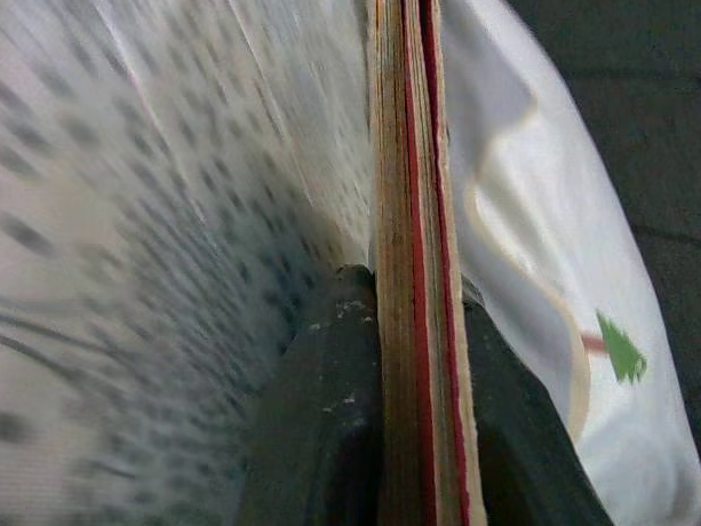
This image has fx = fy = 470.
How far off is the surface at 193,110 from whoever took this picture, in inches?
The distance from the camera to the surface at 193,110 is 6.1in.
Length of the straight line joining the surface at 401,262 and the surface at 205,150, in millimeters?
Measured in 3D, the distance from the surface at 401,262 to the surface at 205,150 is 106mm.
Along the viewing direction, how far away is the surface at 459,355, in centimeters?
The depth of the surface at 459,355 is 6.2cm.
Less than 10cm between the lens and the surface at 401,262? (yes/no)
Yes.
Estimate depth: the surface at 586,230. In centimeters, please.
The surface at 586,230 appears at a camera distance of 29.7cm.
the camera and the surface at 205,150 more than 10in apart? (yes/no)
No.
